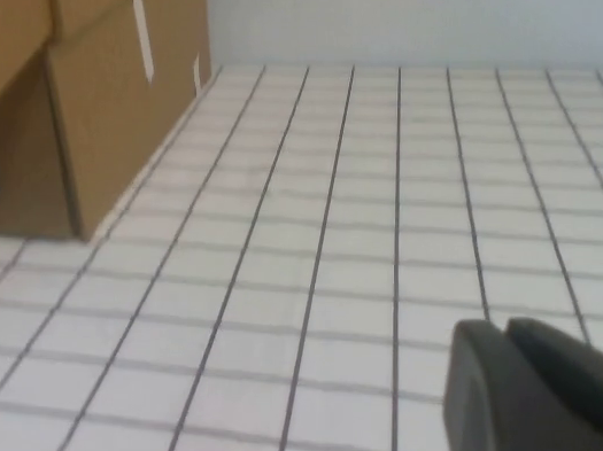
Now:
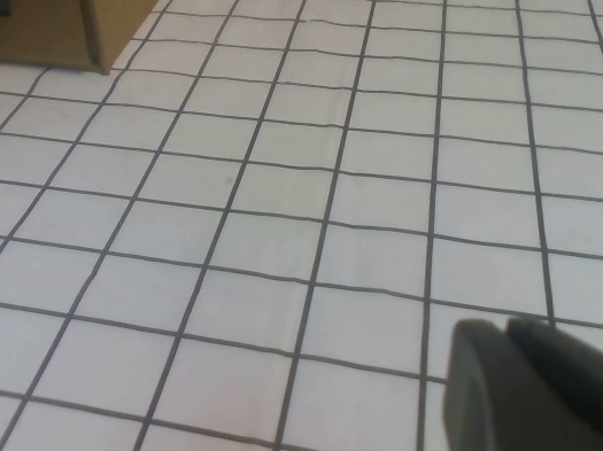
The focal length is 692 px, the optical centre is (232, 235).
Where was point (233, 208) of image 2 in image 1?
[210, 365]
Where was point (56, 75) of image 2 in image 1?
[39, 245]
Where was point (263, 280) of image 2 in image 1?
[242, 436]
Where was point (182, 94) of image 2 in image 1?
[159, 258]
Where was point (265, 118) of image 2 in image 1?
[238, 279]
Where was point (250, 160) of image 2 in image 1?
[225, 318]
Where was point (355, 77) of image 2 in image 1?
[320, 239]
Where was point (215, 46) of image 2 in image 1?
[189, 215]
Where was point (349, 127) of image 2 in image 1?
[317, 285]
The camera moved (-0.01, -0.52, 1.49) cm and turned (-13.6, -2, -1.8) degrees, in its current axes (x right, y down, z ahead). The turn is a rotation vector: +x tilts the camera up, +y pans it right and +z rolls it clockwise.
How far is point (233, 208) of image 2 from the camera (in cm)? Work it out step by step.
In image 1: (210, 365)
Lens distortion: small
Without the rotation = (210, 365) rotated by (13.6, 2, 1.8) degrees = (233, 199)
Shift in y = 199 − 208 = -9 px, too small to triangulate
Depth ≈ 32.8 cm
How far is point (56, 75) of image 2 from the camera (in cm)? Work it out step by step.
In image 1: (39, 245)
Lens distortion: small
Without the rotation = (39, 245) rotated by (13.6, 2, 1.8) degrees = (63, 73)
Shift in x = 63 − 56 = 7 px, too small to triangulate
Depth ≈ 42.4 cm
